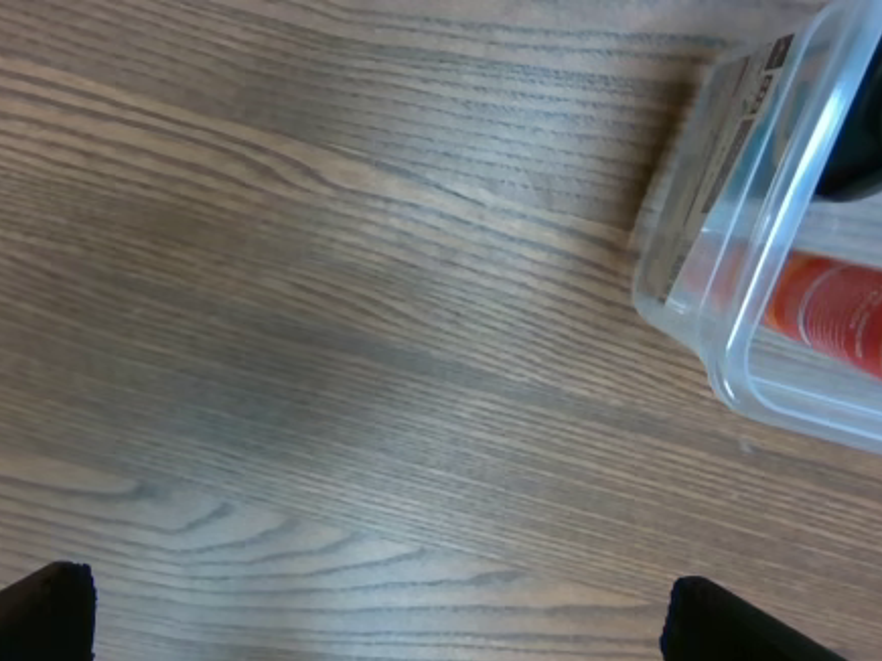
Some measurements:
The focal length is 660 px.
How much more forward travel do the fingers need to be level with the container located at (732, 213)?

about 127 millimeters

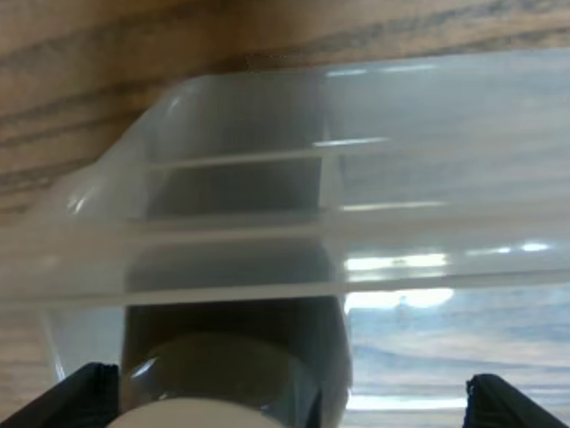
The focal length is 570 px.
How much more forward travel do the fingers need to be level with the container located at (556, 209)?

about 66 millimeters

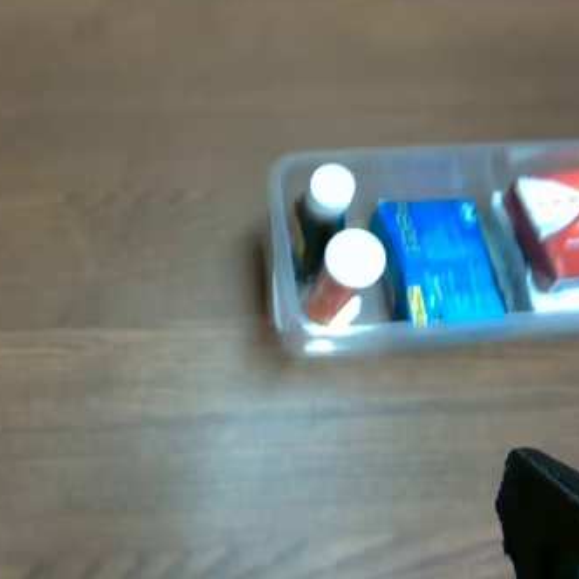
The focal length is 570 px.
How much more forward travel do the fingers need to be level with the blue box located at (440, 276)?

about 317 millimeters

